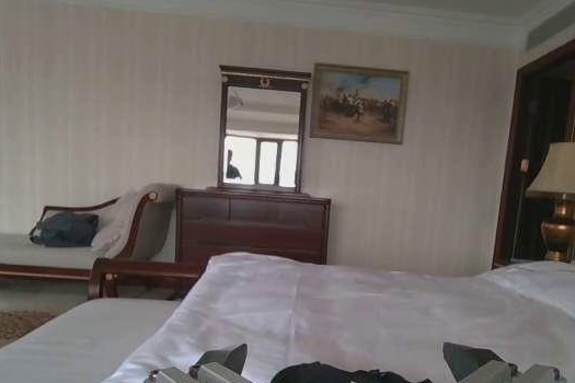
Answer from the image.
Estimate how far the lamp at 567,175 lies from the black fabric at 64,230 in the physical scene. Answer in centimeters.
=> 337 cm
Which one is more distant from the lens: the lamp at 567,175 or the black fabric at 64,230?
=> The black fabric
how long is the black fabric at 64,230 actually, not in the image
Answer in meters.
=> 0.50 m
